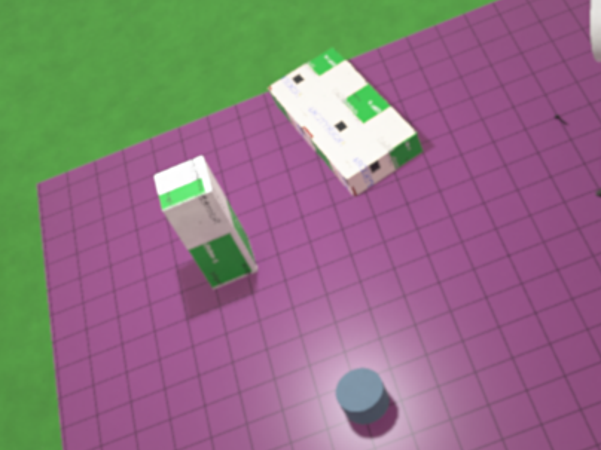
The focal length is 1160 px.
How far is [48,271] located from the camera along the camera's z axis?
1767mm

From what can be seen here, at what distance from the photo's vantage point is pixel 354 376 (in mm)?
1449

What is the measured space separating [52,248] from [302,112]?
437mm

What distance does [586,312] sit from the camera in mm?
1441

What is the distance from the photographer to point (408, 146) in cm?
165.9

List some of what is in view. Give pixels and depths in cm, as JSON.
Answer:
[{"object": "box", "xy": [206, 222], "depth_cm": 154.3}, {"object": "cylinder", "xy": [362, 395], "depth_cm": 142.9}]

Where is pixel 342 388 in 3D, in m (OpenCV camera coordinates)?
(0.053, 0.202, 1.444)

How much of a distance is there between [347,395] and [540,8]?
72.4 centimetres

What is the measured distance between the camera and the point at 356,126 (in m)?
1.694

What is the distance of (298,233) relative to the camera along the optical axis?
5.448 ft

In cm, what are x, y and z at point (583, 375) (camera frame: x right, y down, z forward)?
(34.0, 18.0, 139.2)

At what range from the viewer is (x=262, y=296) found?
1.612m

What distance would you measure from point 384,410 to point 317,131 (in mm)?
464

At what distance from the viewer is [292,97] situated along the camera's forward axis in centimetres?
177.2

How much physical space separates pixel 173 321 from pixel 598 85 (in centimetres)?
69.4
